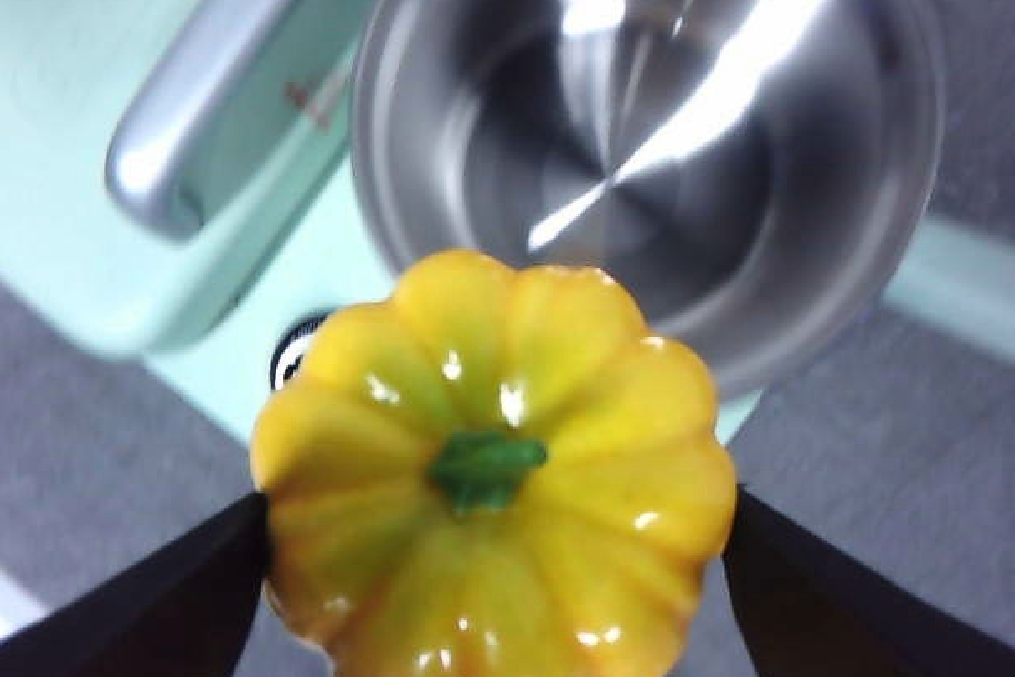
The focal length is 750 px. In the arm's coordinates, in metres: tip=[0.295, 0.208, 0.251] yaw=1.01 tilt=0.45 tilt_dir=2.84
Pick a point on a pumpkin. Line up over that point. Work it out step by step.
Pumpkin: pixel (491, 481)
Where the gripper would land: (498, 515)
Error right in the image ≈ 0.001 m
Error up in the image ≈ 0.009 m
Image right, in the arm's axes = (cos(yaw), sin(yaw)) = (cos(1.01), sin(1.01)) = (0.532, 0.847)
Image up, in the arm's axes = (-sin(yaw), cos(yaw)) = (-0.847, 0.532)
Move = error right × image right + error up × image up = 0.001 × (0.532, 0.847) + 0.009 × (-0.847, 0.532) = (-0.007, 0.006) m
Target = tip + move = (0.295, 0.208) + (-0.007, 0.006) = (0.288, 0.214) m
Length of the move = √((-0.007)² + 0.006²) = 0.009 m
Lined up before the move (within 0.02 m)? 0.009 < 0.02, so yes
